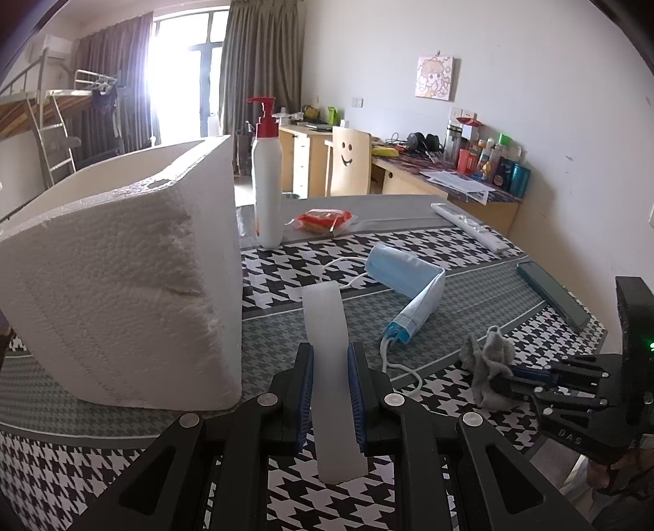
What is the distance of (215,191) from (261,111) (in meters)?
3.709

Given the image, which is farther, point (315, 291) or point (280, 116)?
point (280, 116)

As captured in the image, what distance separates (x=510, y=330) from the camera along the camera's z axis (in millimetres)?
245

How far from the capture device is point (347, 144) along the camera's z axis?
44.22 inches

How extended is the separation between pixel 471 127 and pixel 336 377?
136.1 cm

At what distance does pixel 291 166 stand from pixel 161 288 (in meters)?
2.584

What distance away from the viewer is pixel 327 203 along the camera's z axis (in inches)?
19.57

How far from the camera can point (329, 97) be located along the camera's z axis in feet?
7.866

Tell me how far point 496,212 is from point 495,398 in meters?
0.907

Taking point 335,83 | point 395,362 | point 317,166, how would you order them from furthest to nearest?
point 335,83, point 317,166, point 395,362

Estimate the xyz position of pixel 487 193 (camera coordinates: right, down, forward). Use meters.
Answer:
(0.575, -0.272, 0.777)

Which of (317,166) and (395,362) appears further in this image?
(317,166)

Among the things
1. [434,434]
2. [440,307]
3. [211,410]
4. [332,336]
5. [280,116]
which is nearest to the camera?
[434,434]

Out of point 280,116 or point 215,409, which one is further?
point 280,116

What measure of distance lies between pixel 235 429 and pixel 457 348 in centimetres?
23.0

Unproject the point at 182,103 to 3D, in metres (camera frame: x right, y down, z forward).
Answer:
(-1.999, -2.308, 2.651)

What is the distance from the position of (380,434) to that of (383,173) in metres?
1.174

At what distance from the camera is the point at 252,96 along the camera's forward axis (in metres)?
2.895

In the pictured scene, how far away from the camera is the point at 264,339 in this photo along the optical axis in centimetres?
22.2

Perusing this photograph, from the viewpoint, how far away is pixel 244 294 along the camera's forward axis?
0.268 meters

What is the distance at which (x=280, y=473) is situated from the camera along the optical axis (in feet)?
0.413

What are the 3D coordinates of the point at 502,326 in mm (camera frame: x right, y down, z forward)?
(209, 69, 251)

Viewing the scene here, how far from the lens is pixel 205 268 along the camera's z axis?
4.35 inches
